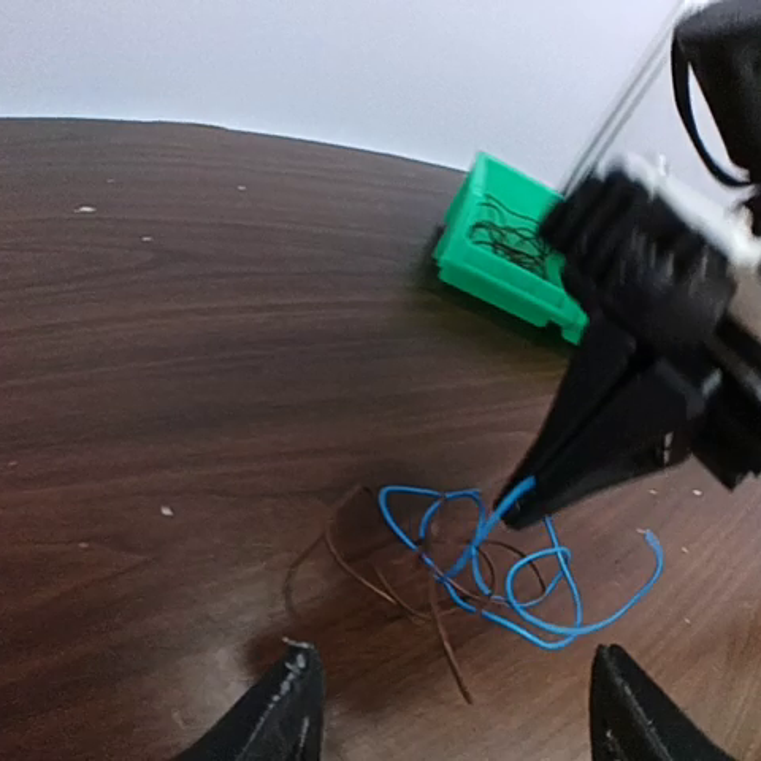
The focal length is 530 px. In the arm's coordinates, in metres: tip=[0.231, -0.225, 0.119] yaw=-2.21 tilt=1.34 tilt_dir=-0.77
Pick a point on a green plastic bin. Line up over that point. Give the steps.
Green plastic bin: pixel (478, 257)
Spot straight below the gripper: (313, 756)
Error right in the image ≈ 0.050 m
Error up in the image ≈ 0.342 m
Image right, in the arm's axes = (cos(yaw), sin(yaw)) = (cos(-2.21), sin(-2.21)) = (-0.597, -0.803)
Image up, in the arm's axes = (-sin(yaw), cos(yaw)) = (0.803, -0.597)
Move = error right × image right + error up × image up = 0.050 × (-0.597, -0.803) + 0.342 × (0.803, -0.597) = (0.245, -0.244) m
New position = tip + move = (0.231, -0.225) + (0.245, -0.244) = (0.476, -0.469) m
Length of the move = √(0.245² + (-0.244)²) = 0.346 m
Lined up to begin with (within 0.02 m)? 0.346 ≥ 0.02, so no
